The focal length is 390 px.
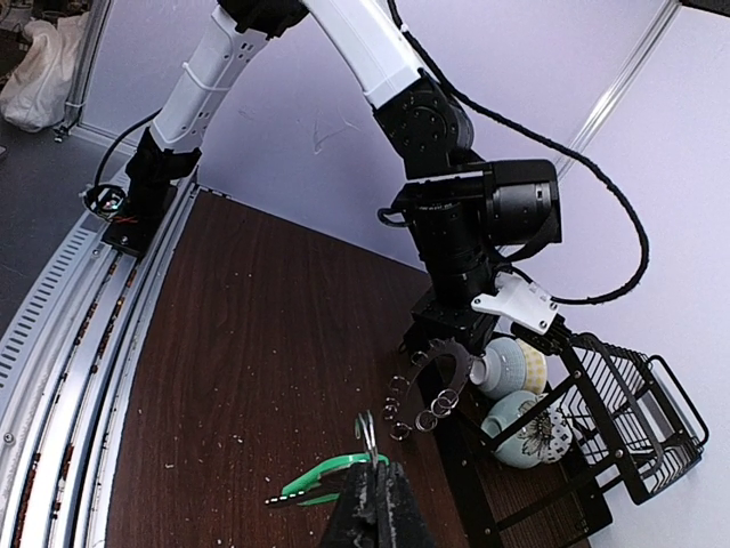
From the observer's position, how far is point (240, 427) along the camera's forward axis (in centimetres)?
38.1

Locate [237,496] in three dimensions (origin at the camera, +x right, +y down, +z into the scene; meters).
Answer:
(-0.129, 0.220, 0.319)

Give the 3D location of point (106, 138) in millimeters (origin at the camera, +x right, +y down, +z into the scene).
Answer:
(-515, -258, 606)

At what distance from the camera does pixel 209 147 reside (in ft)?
2.256

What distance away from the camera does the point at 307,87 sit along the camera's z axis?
0.654 meters

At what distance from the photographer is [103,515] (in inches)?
9.13

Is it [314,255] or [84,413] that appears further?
[314,255]

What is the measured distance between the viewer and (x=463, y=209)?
296 millimetres

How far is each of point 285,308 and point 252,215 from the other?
0.229 metres

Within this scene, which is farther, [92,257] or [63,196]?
[63,196]

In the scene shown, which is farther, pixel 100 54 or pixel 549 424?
pixel 100 54

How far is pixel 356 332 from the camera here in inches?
23.90

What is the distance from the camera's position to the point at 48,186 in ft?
1.458

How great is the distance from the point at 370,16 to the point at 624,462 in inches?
17.80

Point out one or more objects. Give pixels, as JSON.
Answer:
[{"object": "key", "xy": [325, 477]}, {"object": "keyring", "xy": [451, 368]}]

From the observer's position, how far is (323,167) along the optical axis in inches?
29.86

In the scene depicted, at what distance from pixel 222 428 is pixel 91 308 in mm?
210

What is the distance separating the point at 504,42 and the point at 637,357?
2.036 feet
